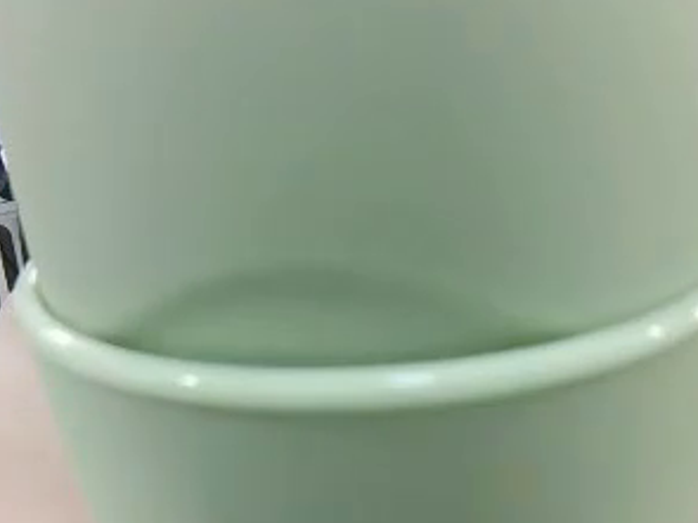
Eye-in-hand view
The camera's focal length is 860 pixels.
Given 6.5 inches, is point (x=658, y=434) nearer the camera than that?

Yep.

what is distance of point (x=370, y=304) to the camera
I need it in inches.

Maybe 2.5 inches.

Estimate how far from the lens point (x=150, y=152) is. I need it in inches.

I'd say 2.5 inches.

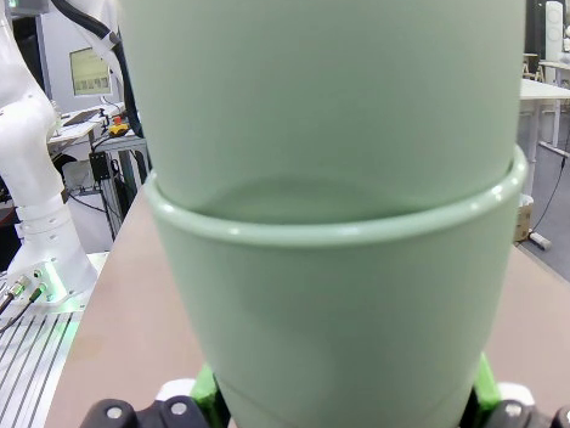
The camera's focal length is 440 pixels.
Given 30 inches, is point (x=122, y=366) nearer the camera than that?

Yep.

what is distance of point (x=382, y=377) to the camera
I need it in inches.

Maybe 3.1 inches.

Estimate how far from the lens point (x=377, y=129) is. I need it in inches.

I'd say 2.3 inches.

